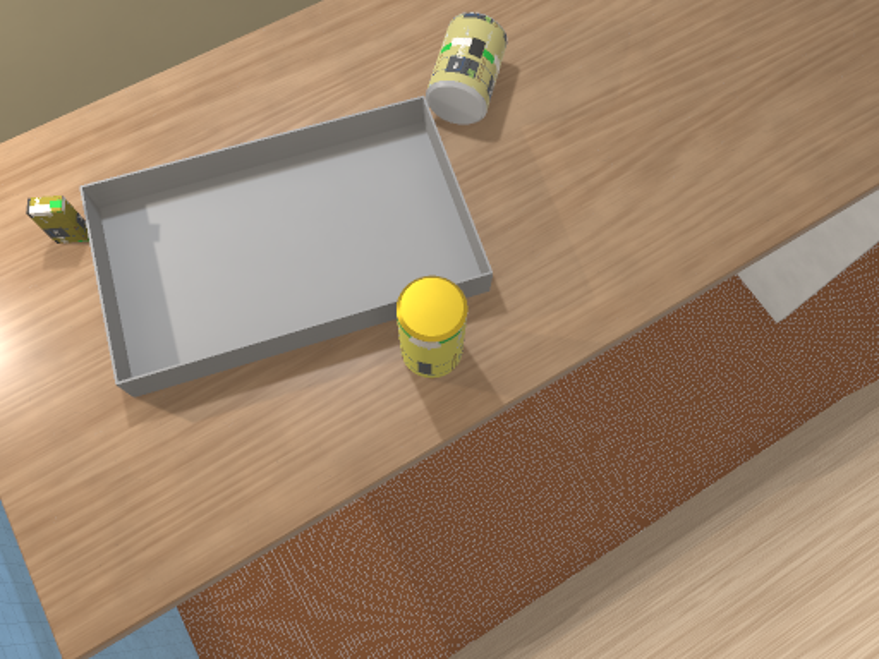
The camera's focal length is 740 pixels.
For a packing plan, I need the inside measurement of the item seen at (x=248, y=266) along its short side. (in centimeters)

23.1

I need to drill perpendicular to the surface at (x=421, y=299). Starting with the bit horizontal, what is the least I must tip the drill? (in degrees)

90

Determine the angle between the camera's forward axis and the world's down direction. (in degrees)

21

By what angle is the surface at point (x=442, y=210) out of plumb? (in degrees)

90

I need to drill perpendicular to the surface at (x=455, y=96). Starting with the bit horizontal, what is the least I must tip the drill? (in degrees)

1

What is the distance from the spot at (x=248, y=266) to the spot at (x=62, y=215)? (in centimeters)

19.5

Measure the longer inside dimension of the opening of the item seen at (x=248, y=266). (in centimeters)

38.9

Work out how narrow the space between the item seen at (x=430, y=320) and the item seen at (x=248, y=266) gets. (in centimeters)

1.2

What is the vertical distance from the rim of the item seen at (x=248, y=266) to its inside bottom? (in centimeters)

4.5

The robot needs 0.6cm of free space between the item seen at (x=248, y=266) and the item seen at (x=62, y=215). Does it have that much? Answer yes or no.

Yes

